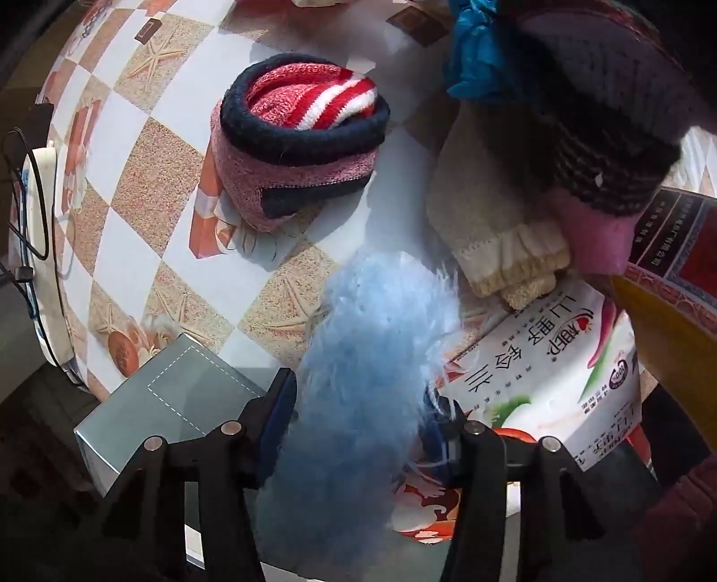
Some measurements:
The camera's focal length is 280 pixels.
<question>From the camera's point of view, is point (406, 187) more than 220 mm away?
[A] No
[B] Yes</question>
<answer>A</answer>
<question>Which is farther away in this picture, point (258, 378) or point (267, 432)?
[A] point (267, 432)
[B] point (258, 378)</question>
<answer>B</answer>
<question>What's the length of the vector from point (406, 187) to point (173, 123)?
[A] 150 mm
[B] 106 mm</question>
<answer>B</answer>
